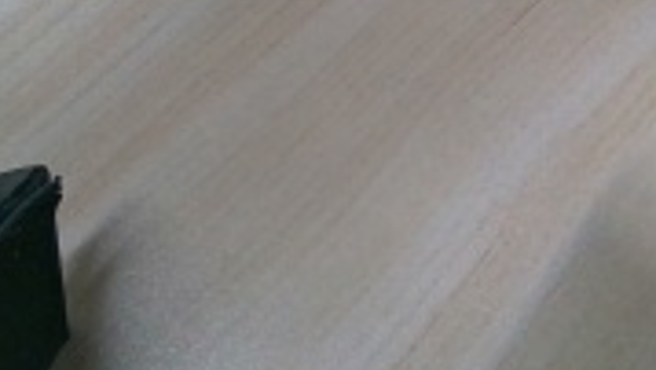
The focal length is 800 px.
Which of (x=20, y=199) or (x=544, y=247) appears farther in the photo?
(x=544, y=247)

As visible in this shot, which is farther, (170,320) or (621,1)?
(621,1)

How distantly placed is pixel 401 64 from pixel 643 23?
0.040 m

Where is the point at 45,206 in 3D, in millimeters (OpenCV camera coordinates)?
(-30, 2, 84)

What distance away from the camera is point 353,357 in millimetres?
102

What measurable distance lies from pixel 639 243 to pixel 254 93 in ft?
0.192

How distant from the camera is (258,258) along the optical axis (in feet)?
0.353

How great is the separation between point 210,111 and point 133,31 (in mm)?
20

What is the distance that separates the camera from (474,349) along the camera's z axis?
0.339 ft

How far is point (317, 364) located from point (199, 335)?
16 mm

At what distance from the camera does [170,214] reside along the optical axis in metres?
0.110

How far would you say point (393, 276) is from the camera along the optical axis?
0.352 feet

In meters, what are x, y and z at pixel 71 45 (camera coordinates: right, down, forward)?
(-0.040, -0.022, 0.122)

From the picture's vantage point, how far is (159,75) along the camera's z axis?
12.0 cm

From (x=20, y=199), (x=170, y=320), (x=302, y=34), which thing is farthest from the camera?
(x=302, y=34)

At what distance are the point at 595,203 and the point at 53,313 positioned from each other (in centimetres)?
7.3

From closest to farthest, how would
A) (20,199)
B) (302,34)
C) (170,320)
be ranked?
(20,199)
(170,320)
(302,34)

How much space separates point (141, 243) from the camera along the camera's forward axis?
0.354 feet

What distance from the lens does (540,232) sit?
111 millimetres

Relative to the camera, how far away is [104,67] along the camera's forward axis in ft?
0.394

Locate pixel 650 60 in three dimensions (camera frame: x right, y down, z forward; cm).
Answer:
(5.0, -1.9, 12.4)
